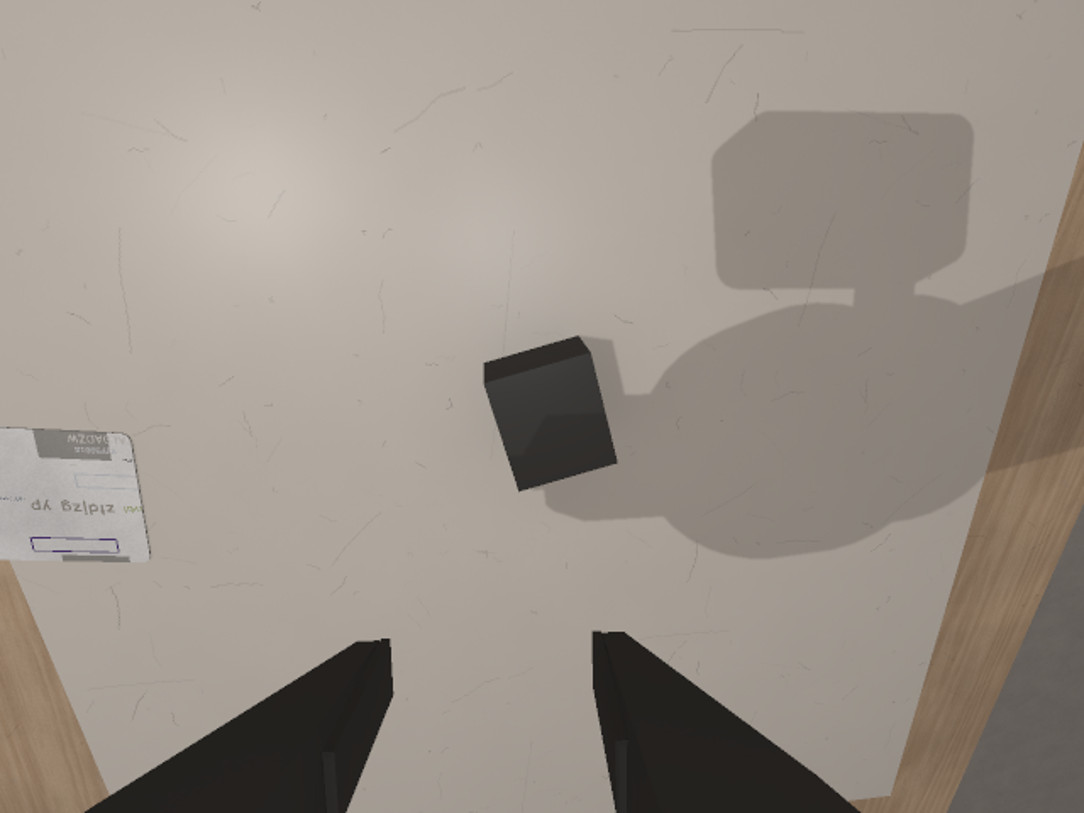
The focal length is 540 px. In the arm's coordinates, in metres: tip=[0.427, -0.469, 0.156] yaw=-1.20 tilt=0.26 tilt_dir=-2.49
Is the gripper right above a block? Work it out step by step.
Block: at (549, 412)
Spot straight below the gripper: (488, 454)
Error right in the image: about 0.021 m
Error up in the image: about 0.025 m
Image right, in the arm's axes = (cos(yaw), sin(yaw)) = (cos(-1.20), sin(-1.20)) = (0.362, -0.932)
Image up, in the arm's axes = (-sin(yaw), cos(yaw)) = (0.932, 0.362)
Move = error right * image right + error up * image up = 0.021 * (0.362, -0.932) + 0.025 * (0.932, 0.362) = (0.031, -0.011) m
Target = tip + move = (0.427, -0.469) + (0.031, -0.011) = (0.458, -0.480) m
Distance to move = sqrt(0.031^2 + (-0.011)^2) = 0.033 m
Lined up (within 0.02 m)? 0.033 >= 0.02, so no
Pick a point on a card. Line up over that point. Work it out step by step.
Card: at (70, 497)
Spot straight below the gripper: (488, 454)
Error right in the image: about -0.152 m
Error up in the image: about -0.007 m
Image right, in the arm's axes = (cos(yaw), sin(yaw)) = (cos(-1.20), sin(-1.20)) = (0.362, -0.932)
Image up, in the arm's axes = (-sin(yaw), cos(yaw)) = (0.932, 0.362)
Move = error right * image right + error up * image up = -0.152 * (0.362, -0.932) + (-0.007) * (0.932, 0.362) = (-0.062, 0.139) m
Target = tip + move = (0.427, -0.469) + (-0.062, 0.139) = (0.365, -0.330) m
Distance to move = sqrt((-0.062)^2 + 0.139^2) = 0.152 m
Lined up before the move (within 0.02 m)? 0.152 >= 0.02, so no
